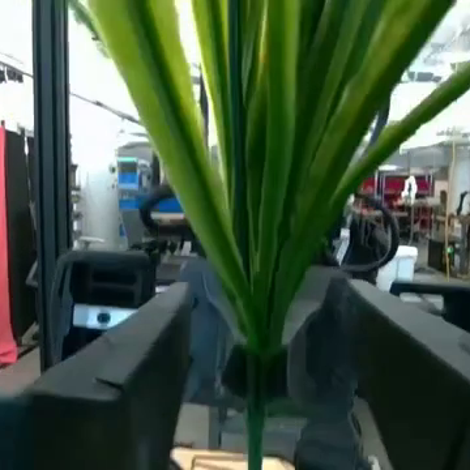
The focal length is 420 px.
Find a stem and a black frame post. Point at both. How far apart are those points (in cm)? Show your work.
Stem: pixel (257, 366), depth ~ 11.5 cm
Black frame post: pixel (52, 132), depth ~ 52.0 cm
Offset across the image ~ 26.9 cm
Depth offset = 52.0 - 11.5 = 40.5 cm
Total distance = sqrt(offset across the image**2 + depth offset**2) = sqrt(26.9**2 + 40.5**2) = 48.6 cm
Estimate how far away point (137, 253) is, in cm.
19.5
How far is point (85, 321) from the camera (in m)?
0.187
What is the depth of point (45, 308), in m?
0.546
